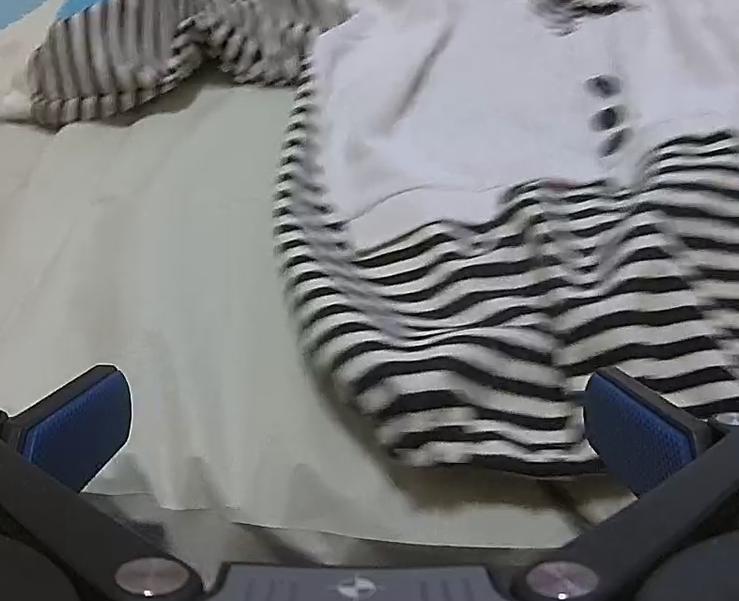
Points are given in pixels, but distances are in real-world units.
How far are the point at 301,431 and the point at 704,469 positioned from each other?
0.854 feet

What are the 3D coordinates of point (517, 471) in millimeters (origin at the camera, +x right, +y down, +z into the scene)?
(63, 74, 290)

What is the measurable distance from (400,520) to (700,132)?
281 mm

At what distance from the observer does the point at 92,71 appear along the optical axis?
1.591 ft

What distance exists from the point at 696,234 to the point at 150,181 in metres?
0.342

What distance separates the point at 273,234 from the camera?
1.351 ft

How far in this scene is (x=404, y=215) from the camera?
39.7 centimetres

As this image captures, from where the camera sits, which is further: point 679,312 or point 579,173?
point 579,173

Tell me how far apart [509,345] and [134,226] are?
24.6 cm

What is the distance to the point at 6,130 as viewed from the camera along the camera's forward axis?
505 mm

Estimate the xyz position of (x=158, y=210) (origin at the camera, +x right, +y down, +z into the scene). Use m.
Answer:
(-0.136, -0.056, 0.432)

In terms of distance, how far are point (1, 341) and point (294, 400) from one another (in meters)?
0.183

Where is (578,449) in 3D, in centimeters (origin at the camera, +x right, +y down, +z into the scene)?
(8.9, 6.5, 28.7)

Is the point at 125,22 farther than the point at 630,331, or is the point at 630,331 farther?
the point at 125,22

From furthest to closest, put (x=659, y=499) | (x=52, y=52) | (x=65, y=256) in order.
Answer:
(x=52, y=52) > (x=65, y=256) > (x=659, y=499)

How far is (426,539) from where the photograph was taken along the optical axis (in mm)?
292

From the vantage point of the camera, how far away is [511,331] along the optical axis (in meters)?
0.324

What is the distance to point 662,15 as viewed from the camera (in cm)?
53.8

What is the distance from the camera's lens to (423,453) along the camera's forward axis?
286mm

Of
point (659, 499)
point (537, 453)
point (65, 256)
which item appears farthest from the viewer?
point (65, 256)

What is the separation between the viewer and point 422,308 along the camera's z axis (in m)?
0.357

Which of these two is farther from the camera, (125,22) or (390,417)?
(125,22)

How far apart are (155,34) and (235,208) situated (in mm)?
185
